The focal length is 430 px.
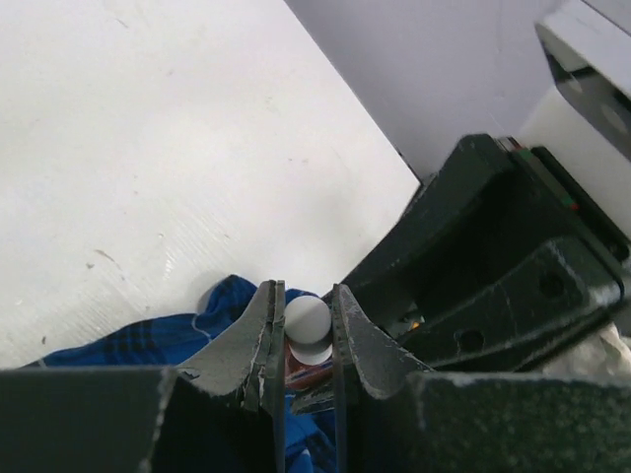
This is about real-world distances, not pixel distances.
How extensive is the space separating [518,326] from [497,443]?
0.117m

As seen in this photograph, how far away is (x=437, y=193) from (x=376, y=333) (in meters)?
0.084

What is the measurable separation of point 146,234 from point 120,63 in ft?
0.615

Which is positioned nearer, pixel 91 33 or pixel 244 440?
pixel 244 440

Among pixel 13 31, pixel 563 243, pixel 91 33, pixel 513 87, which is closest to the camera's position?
pixel 563 243

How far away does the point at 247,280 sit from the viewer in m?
0.460

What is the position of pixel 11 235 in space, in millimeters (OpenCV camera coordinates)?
(-239, -1, 334)

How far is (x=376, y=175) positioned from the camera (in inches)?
26.36

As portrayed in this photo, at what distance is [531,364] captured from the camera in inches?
6.43

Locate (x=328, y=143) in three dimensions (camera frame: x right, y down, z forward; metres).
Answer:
(0.019, -0.134, 0.620)

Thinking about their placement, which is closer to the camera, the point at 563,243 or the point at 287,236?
the point at 563,243

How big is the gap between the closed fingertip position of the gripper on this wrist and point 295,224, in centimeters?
38.3

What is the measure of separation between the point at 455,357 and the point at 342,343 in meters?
0.074

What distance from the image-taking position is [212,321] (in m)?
0.384

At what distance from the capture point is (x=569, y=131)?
0.146 metres

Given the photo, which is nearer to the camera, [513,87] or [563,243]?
[563,243]

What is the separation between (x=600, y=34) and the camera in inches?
4.08

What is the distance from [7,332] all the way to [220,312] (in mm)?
163

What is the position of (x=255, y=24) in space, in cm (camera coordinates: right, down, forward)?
(-8.4, -29.8, 60.0)

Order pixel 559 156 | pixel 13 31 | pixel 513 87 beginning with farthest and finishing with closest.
pixel 513 87
pixel 13 31
pixel 559 156

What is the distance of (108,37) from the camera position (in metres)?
0.445

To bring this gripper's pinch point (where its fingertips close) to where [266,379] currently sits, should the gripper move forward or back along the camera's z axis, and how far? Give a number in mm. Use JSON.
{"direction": "back", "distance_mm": 77}

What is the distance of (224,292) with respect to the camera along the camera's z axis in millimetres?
414

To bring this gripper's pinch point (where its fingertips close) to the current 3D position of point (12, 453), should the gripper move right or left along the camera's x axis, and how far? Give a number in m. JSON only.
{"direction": "left", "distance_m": 0.021}

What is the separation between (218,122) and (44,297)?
26.6 cm

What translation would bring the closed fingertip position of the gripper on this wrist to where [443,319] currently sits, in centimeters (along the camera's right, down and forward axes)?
(4.6, 1.0, 0.2)

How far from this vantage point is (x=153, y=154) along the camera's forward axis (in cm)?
43.5
